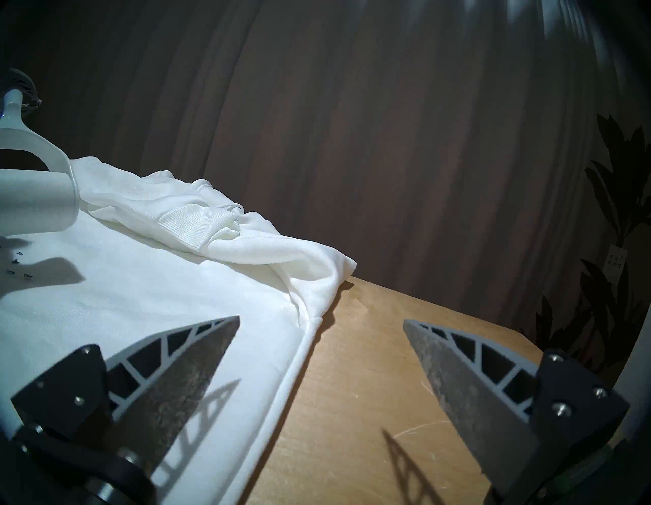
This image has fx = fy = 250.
How far away does the surface at x=231, y=151 sit from the point where this was shot?
~1.022 metres.
i need the depth for the surface at x=293, y=358
~0.155 metres.
The surface at x=332, y=107: less than 0.4 metres from camera?
No.
Distance of the surface at x=261, y=411 from the lens?
~0.110 metres.
Looking at this photo, what's the depth of the surface at x=371, y=263?
~1.010 metres.
What is the distance between the surface at x=231, y=151 and the surface at x=371, y=263, measured point to point?
~0.757 metres.
